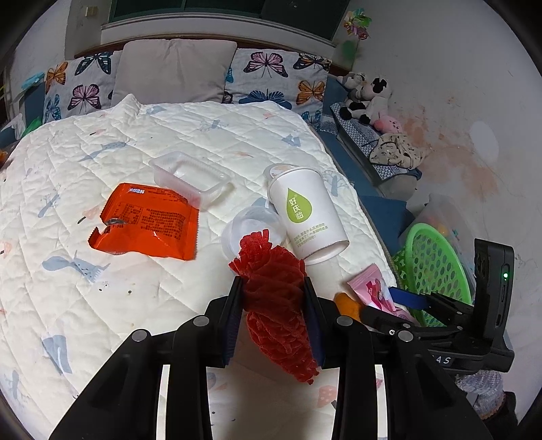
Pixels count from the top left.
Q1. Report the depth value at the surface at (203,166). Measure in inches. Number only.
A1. 10.4

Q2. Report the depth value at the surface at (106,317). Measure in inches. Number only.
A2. 5.1

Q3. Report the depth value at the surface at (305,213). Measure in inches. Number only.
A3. 7.3

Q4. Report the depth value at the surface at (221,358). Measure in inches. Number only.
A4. 2.5

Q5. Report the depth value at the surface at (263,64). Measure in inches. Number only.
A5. 30.5

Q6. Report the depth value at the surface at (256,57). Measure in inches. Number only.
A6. 29.5

